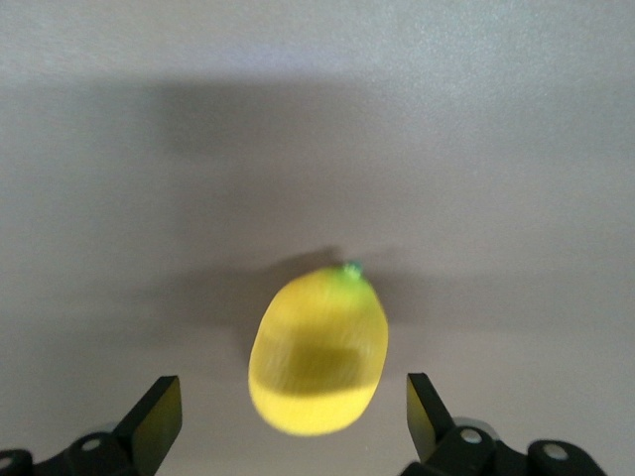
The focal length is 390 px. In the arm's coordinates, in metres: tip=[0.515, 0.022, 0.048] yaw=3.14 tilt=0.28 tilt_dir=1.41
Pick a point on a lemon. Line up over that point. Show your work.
Lemon: at (320, 344)
Where the gripper would land: (294, 379)
Offset right in the picture ≈ 0.012 m
Offset up in the picture ≈ 0.021 m
Picture right, in the arm's axes = (cos(yaw), sin(yaw)) = (cos(3.14), sin(3.14)) = (-1.000, 0.002)
Picture up, in the arm's axes = (-sin(yaw), cos(yaw)) = (-0.002, -1.000)
Move = offset right · picture right + offset up · picture up = 0.012 · (-1.000, 0.002) + 0.021 · (-0.002, -1.000) = (-0.012, -0.021) m
Goal = tip + move = (0.515, 0.022) + (-0.012, -0.021) = (0.503, 0.001) m
Distance to move = √((-0.012)² + (-0.021)²) = 0.024 m
Lined up already (within 0.02 m)? 0.024 ≥ 0.02, so no
